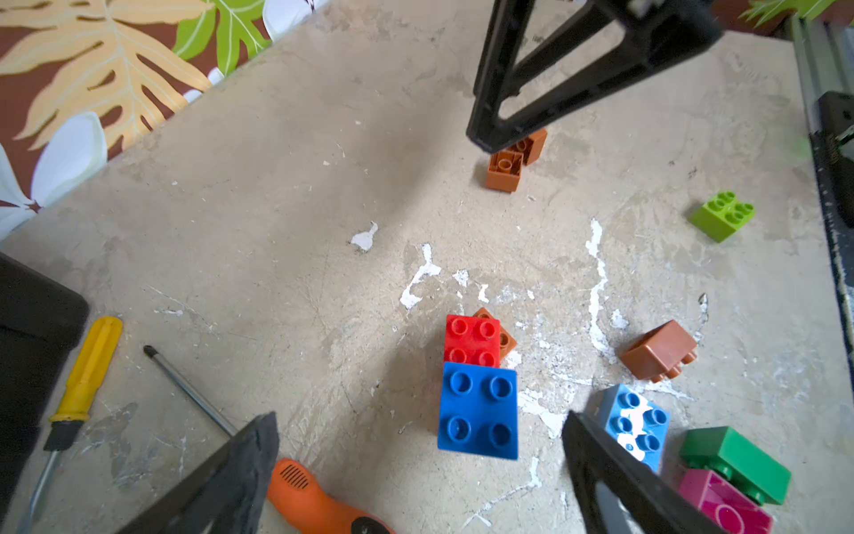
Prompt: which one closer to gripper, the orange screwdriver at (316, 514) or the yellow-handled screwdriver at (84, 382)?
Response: orange screwdriver

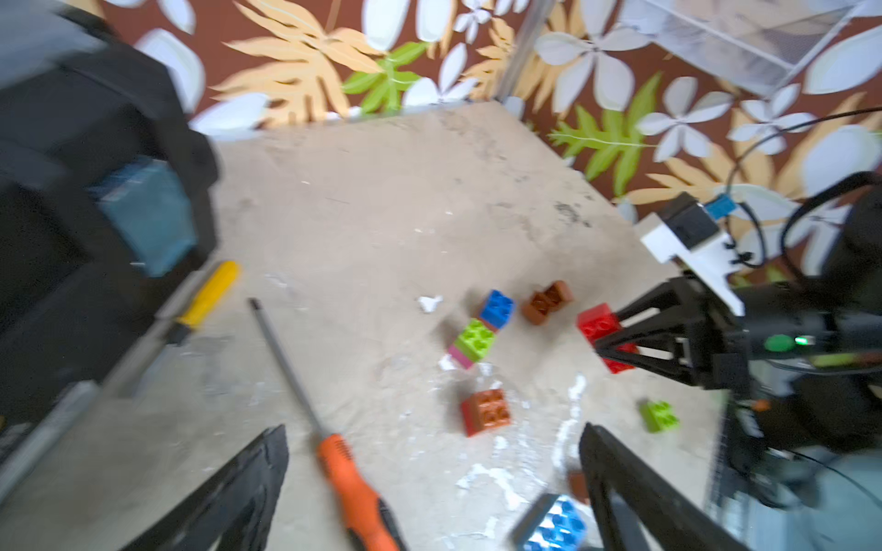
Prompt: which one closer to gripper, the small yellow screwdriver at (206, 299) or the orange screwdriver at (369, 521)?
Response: orange screwdriver

